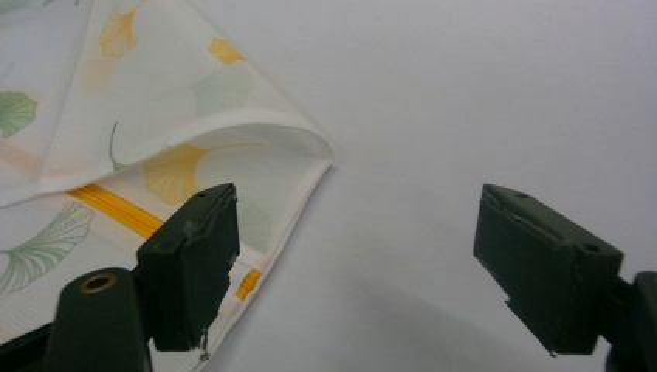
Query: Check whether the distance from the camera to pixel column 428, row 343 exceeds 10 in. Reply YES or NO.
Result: NO
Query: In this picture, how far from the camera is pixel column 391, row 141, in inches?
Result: Pixel column 391, row 141 sits about 7.3 in away.
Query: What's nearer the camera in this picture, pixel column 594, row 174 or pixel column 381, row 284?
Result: Pixel column 381, row 284, it seems.
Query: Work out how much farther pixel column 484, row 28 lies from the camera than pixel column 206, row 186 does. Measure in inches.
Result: My estimate is 3.2 in.
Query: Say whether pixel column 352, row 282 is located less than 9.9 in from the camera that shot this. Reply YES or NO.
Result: YES
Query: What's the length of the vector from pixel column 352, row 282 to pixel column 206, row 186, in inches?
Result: About 3.4 in.
